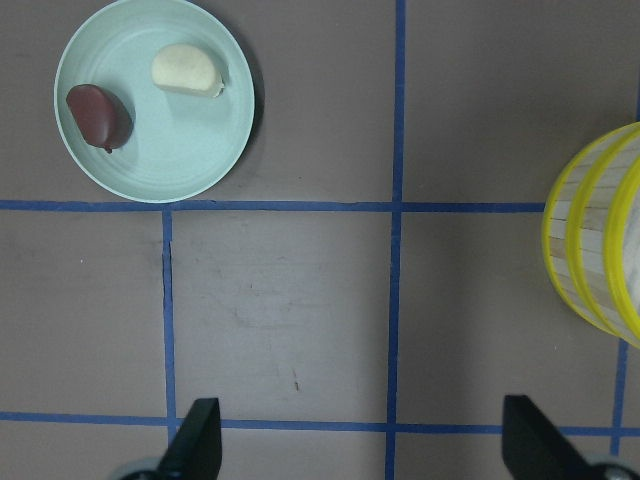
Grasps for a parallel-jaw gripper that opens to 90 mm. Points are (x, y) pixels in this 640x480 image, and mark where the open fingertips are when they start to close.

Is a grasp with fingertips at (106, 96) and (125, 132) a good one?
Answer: No

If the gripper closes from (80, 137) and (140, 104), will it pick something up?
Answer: Yes

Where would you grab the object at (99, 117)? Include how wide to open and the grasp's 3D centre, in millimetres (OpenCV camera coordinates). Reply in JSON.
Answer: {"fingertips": [[79, 136], [138, 100]], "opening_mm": 73, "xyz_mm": [-220, -123, 471]}

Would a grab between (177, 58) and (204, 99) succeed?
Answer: No

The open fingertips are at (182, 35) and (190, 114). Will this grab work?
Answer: Yes

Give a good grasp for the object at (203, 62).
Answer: [[190, 107], [198, 41]]

